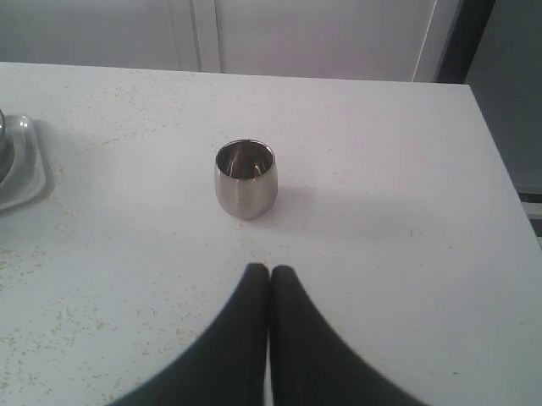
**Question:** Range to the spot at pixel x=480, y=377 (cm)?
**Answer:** 37.4 cm

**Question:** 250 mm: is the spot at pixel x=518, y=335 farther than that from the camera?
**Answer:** Yes

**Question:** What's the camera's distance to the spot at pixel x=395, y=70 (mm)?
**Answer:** 1125 mm

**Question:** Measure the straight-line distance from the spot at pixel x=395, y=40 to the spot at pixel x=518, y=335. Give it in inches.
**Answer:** 33.3 in

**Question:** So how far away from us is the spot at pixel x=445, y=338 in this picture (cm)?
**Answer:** 39.9 cm

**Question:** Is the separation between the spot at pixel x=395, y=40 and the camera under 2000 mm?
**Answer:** Yes

